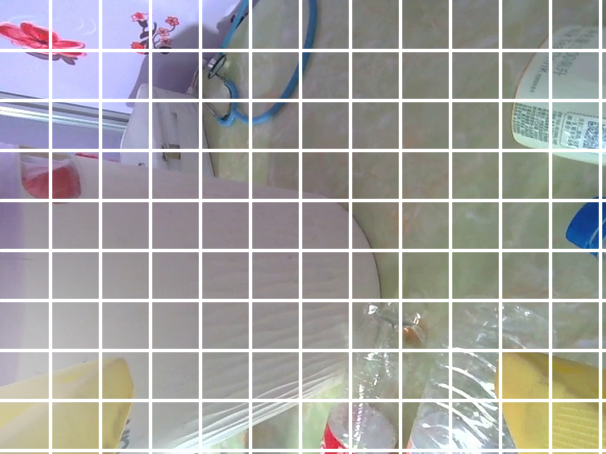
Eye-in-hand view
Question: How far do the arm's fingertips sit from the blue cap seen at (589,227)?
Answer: 18.8 centimetres

